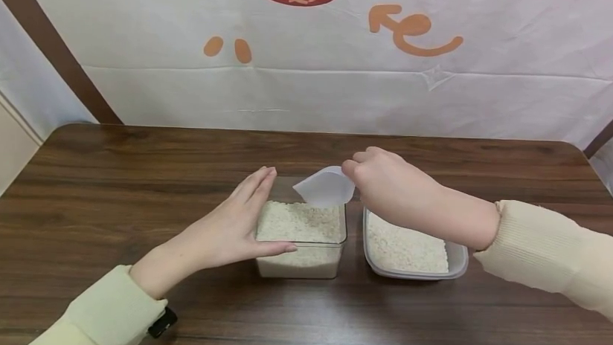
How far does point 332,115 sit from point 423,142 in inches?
7.64

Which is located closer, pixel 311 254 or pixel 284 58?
pixel 311 254

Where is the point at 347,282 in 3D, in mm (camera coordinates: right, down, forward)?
(57, 165, 505)

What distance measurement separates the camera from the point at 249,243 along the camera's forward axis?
15.41 inches

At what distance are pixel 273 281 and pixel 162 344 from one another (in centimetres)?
14.6

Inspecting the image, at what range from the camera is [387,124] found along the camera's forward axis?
2.156ft

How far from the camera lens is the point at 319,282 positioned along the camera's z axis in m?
0.505

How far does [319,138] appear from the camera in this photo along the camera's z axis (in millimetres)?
673

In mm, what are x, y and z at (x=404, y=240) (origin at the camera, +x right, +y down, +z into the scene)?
(141, 106, 519)

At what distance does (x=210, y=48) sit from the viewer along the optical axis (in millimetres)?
514

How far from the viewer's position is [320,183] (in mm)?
443

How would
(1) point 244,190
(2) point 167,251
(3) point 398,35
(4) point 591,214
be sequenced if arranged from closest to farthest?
(2) point 167,251 → (1) point 244,190 → (3) point 398,35 → (4) point 591,214

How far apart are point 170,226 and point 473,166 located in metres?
0.516

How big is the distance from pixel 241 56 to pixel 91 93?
27.8cm

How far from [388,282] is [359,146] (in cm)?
27.7

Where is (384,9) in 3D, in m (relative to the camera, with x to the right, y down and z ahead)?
(0.106, -0.245, 0.455)

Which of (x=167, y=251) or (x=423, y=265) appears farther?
(x=423, y=265)

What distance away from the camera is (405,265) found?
0.490 m

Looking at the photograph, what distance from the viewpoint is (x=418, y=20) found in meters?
0.469

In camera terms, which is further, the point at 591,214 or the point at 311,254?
the point at 591,214

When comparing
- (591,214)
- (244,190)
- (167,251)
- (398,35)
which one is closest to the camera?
(167,251)

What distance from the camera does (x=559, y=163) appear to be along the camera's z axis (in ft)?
2.126

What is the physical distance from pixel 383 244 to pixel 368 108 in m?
0.260
